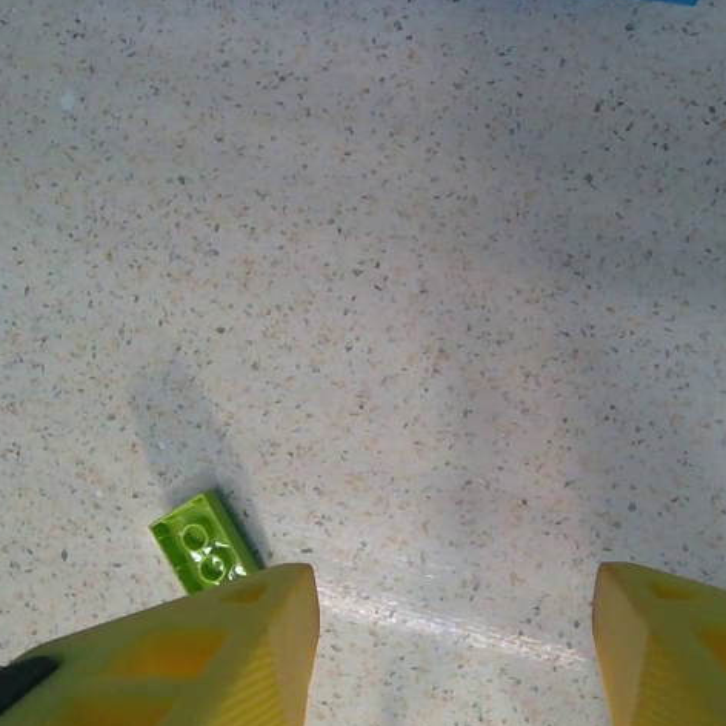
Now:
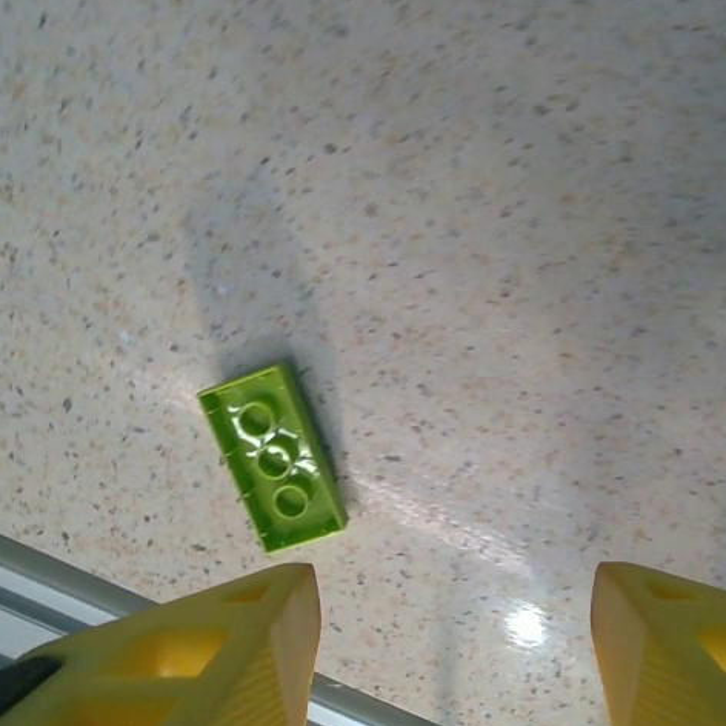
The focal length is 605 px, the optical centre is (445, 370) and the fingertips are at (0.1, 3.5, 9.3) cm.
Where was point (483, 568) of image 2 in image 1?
[396, 631]
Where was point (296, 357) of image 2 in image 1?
[221, 485]
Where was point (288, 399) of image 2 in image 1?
[214, 516]
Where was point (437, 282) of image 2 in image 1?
[311, 408]
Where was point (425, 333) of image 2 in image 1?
[310, 447]
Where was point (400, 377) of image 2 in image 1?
[299, 485]
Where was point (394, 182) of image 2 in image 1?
[268, 343]
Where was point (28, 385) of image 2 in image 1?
[35, 545]
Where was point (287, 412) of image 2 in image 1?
[216, 527]
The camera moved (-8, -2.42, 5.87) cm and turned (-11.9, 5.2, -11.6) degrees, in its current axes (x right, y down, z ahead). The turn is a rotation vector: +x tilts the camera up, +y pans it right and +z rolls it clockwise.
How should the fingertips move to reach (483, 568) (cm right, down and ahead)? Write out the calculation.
In image 1: (396, 631)
Lens distortion: small
With the camera's turn undone = (396, 631) rotated by (11.9, -5.2, 11.6) degrees = (308, 476)
Shift in x = 308 - 483 = -175 px
Pixels from centre = 308 - 445 = -137 px
Depth = (focal length × move right - pixels from centre × move ahead) / shift = (605 × (-8) - (-137) × 5.87) / (-175) = (-4840 - (-804.19)) / (-175) = -4035.81 / (-175) = 23.1 cm
Right of the camera = (x - centre x) × depth / focal length = (483 - 445) × 23.1 / 605 = 1.5 cm
Down from the camera = (y - centre y) × depth / focal length = (568 - 370) × 23.1 / 605 = 7.6 cm
From the fingertips = (right, down, depth) - fingertips = (1.5, 7.6, 23.1) - (0.1, 3.5, 9.3) = (1.4, 4.1, 13.8) cm
Would closing now pinch that exact spot? no
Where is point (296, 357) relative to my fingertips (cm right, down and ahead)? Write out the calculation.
In image 1: (221, 485)
Lens distortion: small
With the camera's turn undone = (221, 485) rotated by (11.9, -5.2, 11.6) degrees = (152, 307)
Shift in x = 152 - 296 = -144 px
Pixels from centre = 152 - 445 = -293 px
Depth = (focal length × move right - pixels from centre × move ahead) / shift = (605 × (-8) - (-293) × 5.87) / (-144) = (-4840 - (-1719.91)) / (-144) = -3120.09 / (-144) = 21.7 cm
Right of the camera = (x - centre x) × depth / focal length = (296 - 445) × 21.7 / 605 = -5.3 cm
Down from the camera = (y - centre y) × depth / focal length = (357 - 370) × 21.7 / 605 = -0.5 cm
From the fingertips = (right, down, depth) - fingertips = (-5.3, -0.5, 21.7) - (0.1, 3.5, 9.3) = (-5.4, -4.0, 12.4) cm
Would closing now pinch that exact spot? no
